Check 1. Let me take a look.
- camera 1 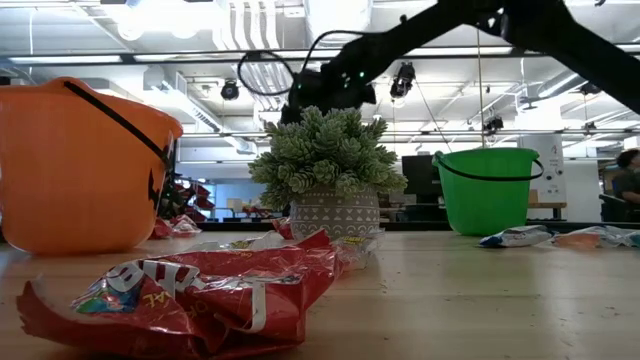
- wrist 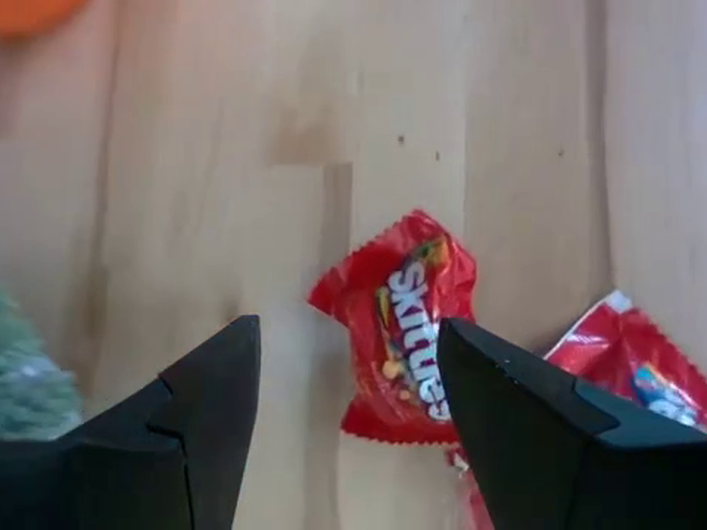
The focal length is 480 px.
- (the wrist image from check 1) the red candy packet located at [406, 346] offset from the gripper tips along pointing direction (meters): 0.040
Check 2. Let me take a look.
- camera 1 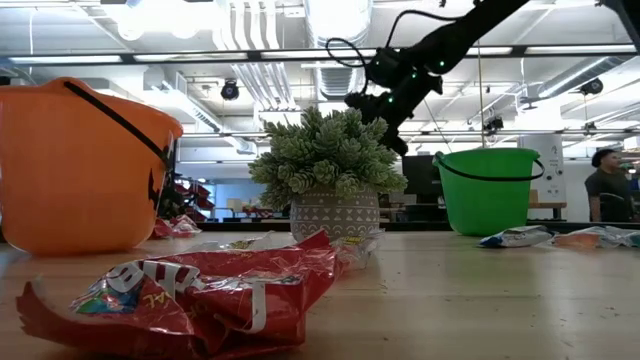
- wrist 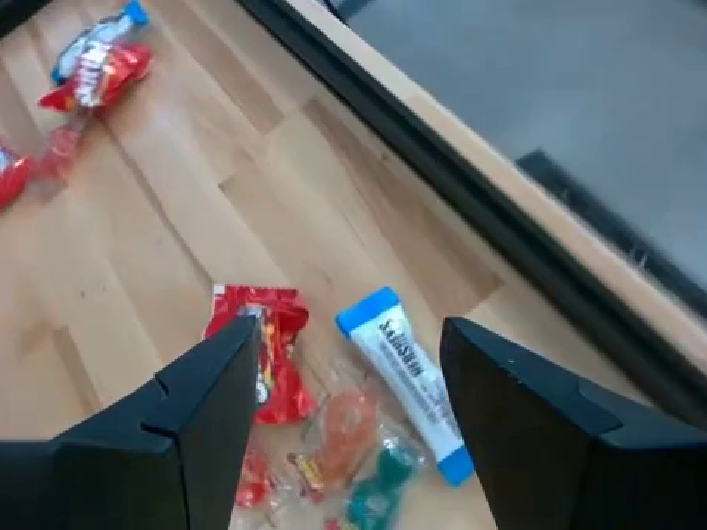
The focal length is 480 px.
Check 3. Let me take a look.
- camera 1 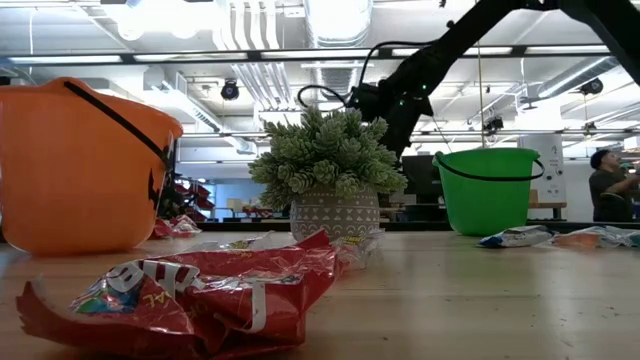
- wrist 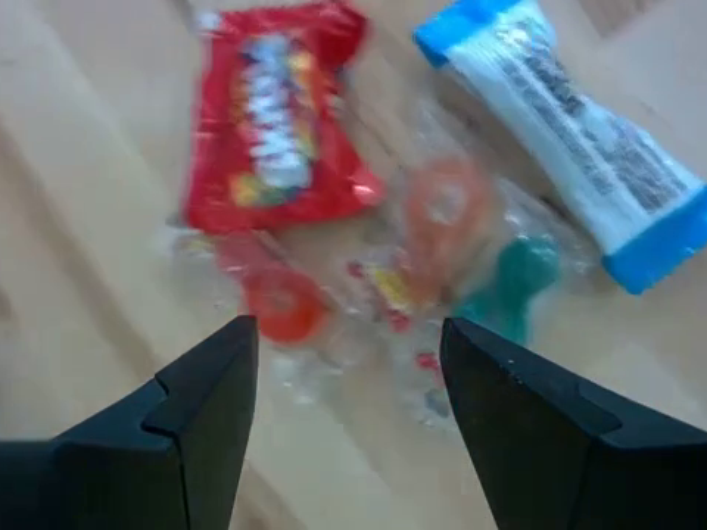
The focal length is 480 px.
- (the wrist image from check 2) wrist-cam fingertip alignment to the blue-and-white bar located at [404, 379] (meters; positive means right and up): 0.031, -0.076
